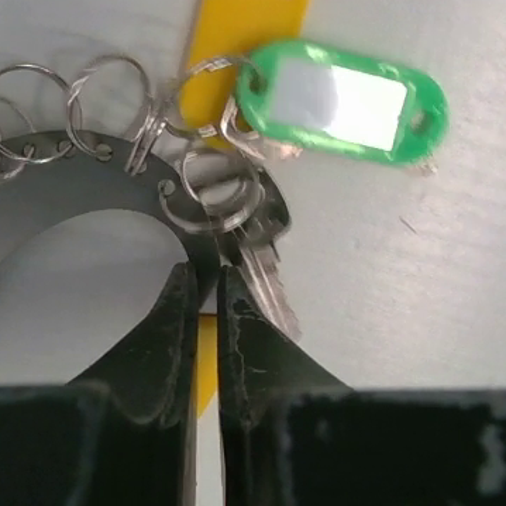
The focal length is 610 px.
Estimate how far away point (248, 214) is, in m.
0.144
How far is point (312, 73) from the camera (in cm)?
13.3
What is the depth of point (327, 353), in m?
0.163
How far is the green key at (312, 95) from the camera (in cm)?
14.0
